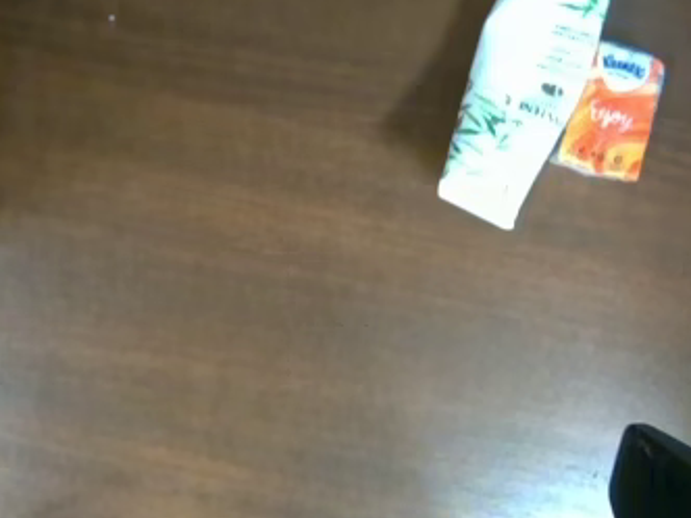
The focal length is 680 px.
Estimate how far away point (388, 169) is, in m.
0.421
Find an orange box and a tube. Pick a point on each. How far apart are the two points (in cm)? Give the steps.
Orange box: at (604, 142), depth ≈ 40.0 cm
Tube: at (548, 15), depth ≈ 38.6 cm
Difference across the image ≈ 8.1 cm
Depth difference = 40.0 − 38.6 = 1.4 cm
Total distance = √(difference across the image² + depth difference²) = √(8.1² + 1.4²) = 8.2 cm
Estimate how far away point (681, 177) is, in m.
0.429
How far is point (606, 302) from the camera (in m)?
0.431
